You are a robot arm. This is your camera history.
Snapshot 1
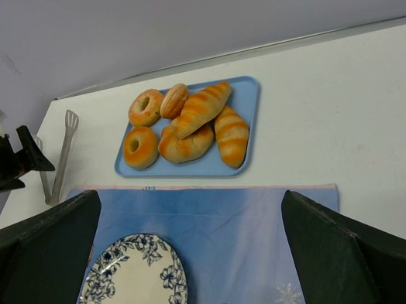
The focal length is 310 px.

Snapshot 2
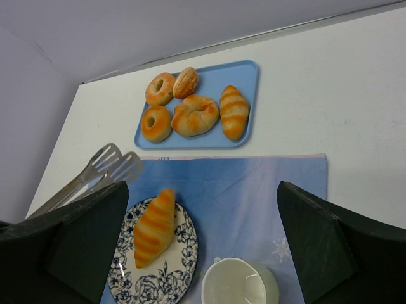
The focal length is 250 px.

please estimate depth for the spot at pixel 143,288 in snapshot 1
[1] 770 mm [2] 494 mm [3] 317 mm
[2] 494 mm
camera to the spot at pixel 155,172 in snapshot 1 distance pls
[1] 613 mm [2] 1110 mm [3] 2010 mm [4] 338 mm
[1] 613 mm
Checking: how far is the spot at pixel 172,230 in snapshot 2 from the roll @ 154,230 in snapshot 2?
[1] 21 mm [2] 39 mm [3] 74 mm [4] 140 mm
[2] 39 mm
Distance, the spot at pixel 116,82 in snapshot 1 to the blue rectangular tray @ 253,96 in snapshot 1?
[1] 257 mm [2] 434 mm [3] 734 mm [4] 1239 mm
[2] 434 mm
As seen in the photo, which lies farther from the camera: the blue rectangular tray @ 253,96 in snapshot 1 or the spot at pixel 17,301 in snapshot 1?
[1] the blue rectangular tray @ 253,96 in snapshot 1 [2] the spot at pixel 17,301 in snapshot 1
[1] the blue rectangular tray @ 253,96 in snapshot 1
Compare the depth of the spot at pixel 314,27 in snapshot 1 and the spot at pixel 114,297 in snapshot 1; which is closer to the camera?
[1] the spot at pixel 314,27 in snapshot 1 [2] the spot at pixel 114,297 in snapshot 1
[2] the spot at pixel 114,297 in snapshot 1
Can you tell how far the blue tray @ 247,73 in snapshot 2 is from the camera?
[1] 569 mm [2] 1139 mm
[1] 569 mm
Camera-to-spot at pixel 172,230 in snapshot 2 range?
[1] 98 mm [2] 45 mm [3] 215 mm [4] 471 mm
[4] 471 mm
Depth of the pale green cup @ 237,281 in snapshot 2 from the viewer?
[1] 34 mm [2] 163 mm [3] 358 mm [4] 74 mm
[3] 358 mm
